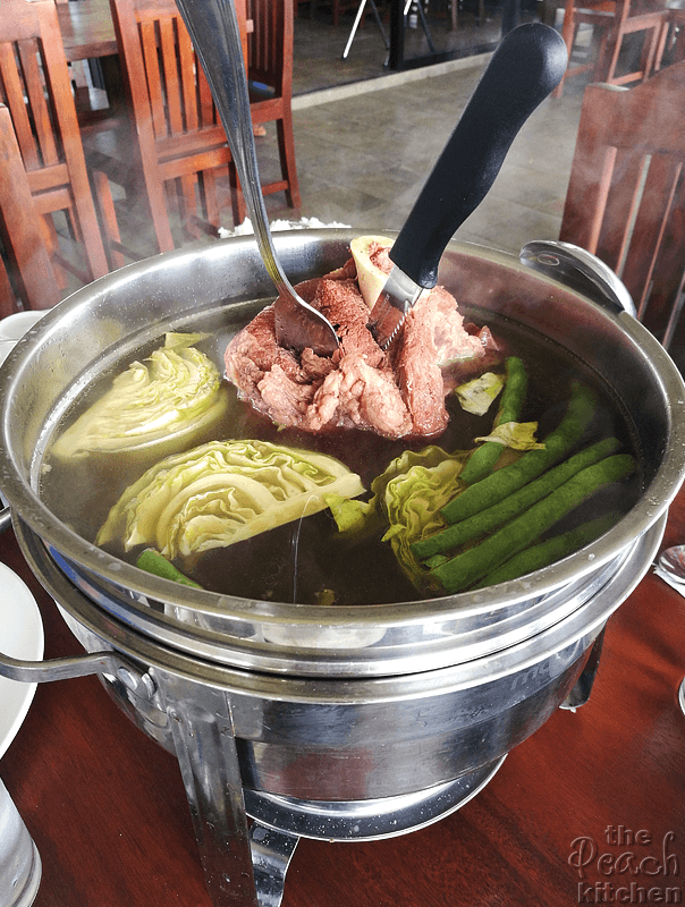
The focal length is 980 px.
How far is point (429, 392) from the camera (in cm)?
50.6
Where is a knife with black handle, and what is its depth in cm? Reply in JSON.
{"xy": [468, 166], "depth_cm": 41.3}
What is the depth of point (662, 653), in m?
0.522
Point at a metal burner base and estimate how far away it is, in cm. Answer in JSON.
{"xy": [365, 811], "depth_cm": 46.6}
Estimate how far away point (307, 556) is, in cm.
43.2
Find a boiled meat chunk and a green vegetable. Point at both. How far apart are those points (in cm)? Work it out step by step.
Boiled meat chunk: pixel (354, 365), depth ≈ 50.3 cm
Green vegetable: pixel (225, 496), depth ≈ 45.4 cm
Gap in the image plane ≈ 8.9 cm
Depth gap = 50.3 − 45.4 = 4.9 cm
Straight-line distance = √(gap in the image plane² + depth gap²) = √(8.9² + 4.9²) = 10.2 cm
